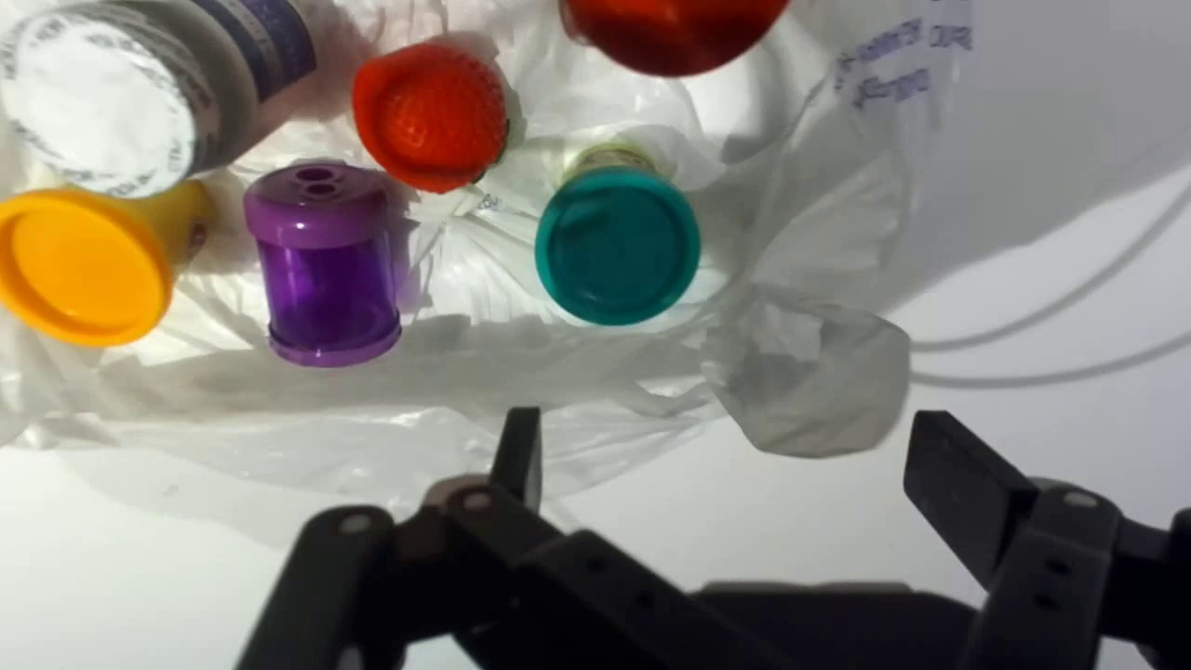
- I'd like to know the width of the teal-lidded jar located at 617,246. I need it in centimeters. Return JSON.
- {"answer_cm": 5.0}
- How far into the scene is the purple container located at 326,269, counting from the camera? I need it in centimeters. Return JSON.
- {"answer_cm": 22.2}
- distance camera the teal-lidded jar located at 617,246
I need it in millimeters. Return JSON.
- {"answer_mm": 206}
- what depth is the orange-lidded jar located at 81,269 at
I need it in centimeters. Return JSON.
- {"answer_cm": 20.6}
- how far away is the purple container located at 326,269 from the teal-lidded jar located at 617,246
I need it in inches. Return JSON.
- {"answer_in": 3.8}
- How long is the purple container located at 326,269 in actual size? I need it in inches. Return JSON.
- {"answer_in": 2.7}
